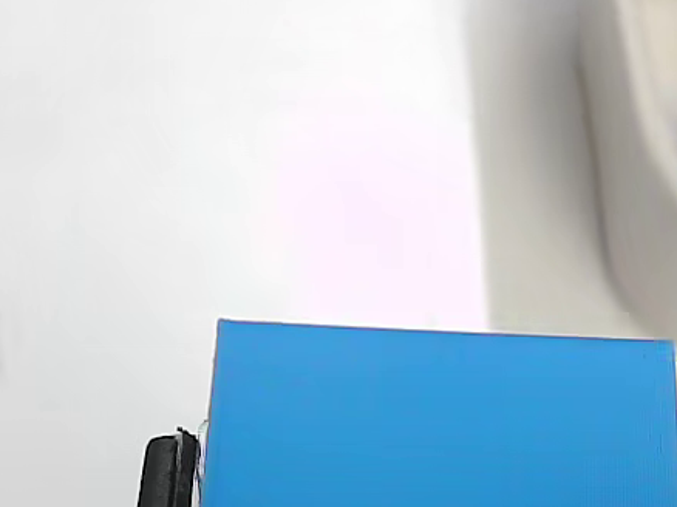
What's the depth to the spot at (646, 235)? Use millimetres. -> Roughly 285 mm from the viewpoint.
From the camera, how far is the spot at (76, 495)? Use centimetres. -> Looks like 29.3 cm.
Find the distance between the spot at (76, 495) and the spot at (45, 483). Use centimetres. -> Roughly 1.0 cm in a straight line.
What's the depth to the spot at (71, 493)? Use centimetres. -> It's about 29.3 cm away.
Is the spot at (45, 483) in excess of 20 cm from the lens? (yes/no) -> yes
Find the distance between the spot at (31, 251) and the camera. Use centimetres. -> Its depth is about 32.8 cm.
